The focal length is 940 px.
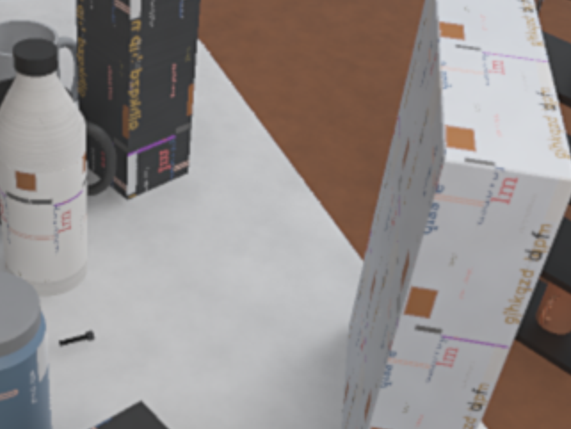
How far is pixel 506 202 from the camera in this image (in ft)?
1.31

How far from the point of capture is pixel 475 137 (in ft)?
1.33

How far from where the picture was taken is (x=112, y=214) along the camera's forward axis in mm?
805

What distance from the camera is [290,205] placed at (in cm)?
84.6

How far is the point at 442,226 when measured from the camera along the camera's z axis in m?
0.41

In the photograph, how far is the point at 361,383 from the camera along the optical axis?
565 mm

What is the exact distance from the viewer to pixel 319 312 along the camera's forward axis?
741mm

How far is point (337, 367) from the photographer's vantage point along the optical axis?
27.41 inches
